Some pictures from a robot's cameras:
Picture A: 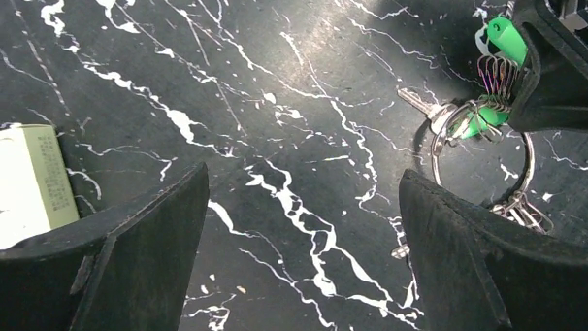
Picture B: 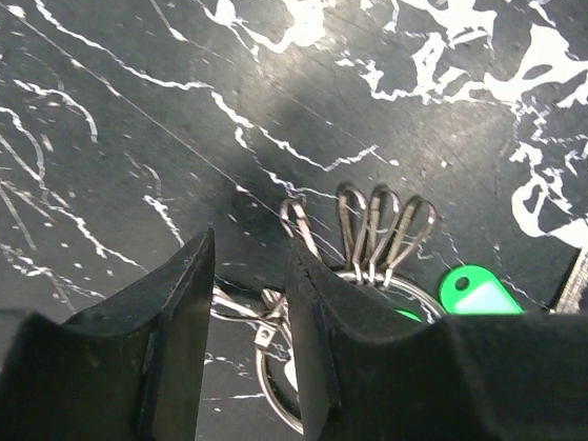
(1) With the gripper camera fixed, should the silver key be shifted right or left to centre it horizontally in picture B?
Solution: left
